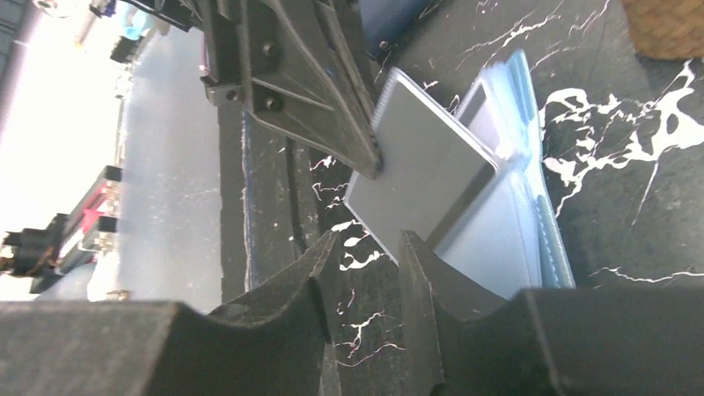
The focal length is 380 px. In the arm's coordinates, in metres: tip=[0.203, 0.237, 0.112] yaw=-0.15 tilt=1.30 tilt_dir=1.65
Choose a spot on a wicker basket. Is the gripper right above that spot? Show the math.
Wicker basket: pixel (685, 8)
Going straight down, the gripper lands at: (469, 262)
Gap right in the image ~ 0.119 m
Gap up in the image ~ 0.076 m
Image right, in the arm's axes = (cos(yaw), sin(yaw)) = (cos(-0.15), sin(-0.15)) = (0.989, -0.149)
Image up, in the arm's axes = (-sin(yaw), cos(yaw)) = (0.149, 0.989)
Move = gap right * image right + gap up * image up = 0.119 * (0.989, -0.149) + 0.076 * (0.149, 0.989) = (0.129, 0.057) m
Target = tip + move = (0.203, 0.237) + (0.129, 0.057) = (0.332, 0.294) m
Length of the move = sqrt(0.129**2 + 0.057**2) = 0.141 m
Lined up (within 0.02 m)? 0.141 >= 0.02, so no
